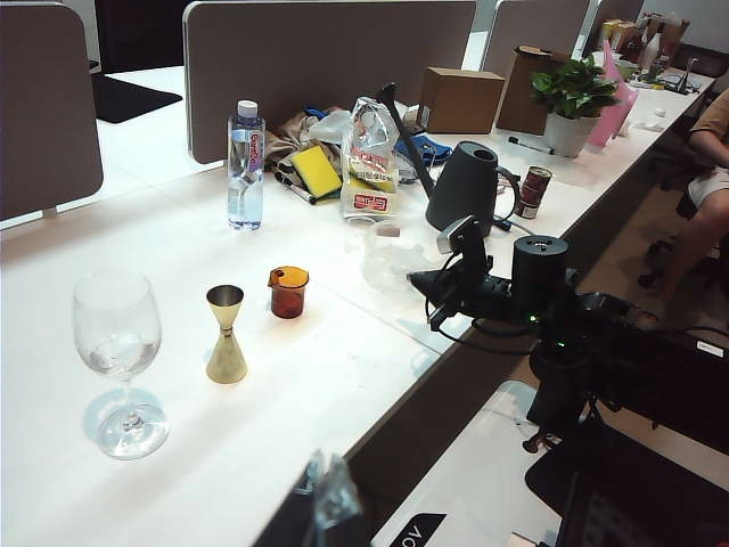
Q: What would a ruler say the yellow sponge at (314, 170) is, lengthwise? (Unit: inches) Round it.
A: about 4 inches
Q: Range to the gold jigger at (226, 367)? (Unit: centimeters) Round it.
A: about 66 centimeters
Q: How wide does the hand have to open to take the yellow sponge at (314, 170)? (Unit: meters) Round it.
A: about 0.07 meters
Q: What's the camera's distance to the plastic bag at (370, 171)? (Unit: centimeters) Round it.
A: about 109 centimeters
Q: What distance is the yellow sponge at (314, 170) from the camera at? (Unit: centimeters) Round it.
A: about 112 centimeters
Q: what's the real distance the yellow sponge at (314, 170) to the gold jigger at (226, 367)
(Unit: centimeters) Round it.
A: about 58 centimeters
